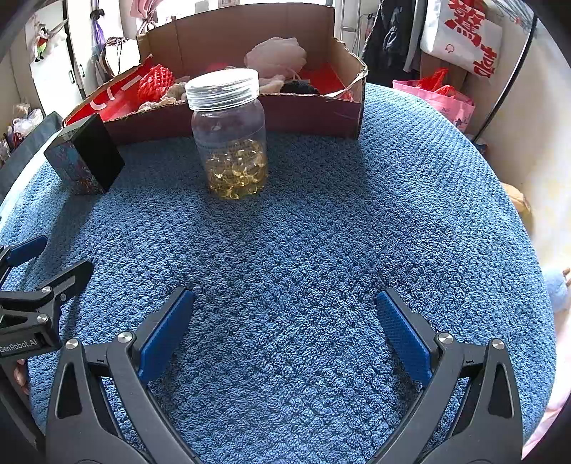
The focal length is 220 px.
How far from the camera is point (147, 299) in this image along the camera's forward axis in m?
0.101

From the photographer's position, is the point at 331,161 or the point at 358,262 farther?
the point at 331,161

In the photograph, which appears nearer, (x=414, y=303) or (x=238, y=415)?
(x=238, y=415)

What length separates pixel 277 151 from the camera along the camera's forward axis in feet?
0.562

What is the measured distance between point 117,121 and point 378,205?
24.7 centimetres

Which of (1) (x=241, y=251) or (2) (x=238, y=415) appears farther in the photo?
(1) (x=241, y=251)

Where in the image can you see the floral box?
[84, 157]

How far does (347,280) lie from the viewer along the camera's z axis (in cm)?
10.9

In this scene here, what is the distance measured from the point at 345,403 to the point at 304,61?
15.14 inches

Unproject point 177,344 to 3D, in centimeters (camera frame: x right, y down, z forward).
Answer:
(-4.8, 5.3, 8.1)

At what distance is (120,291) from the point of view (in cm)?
10.2

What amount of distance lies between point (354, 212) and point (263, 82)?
8.63 inches

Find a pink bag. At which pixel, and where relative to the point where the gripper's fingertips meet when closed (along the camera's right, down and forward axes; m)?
[442,100], offset (0.543, -0.475, 0.385)

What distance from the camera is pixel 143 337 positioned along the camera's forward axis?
6.4 cm

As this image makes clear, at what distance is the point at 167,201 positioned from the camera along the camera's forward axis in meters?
0.142

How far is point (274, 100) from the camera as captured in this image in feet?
0.490

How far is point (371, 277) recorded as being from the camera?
0.110 meters

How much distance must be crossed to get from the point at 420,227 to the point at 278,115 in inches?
5.42

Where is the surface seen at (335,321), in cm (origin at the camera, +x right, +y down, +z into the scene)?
(2.5, 4.4, 9.7)
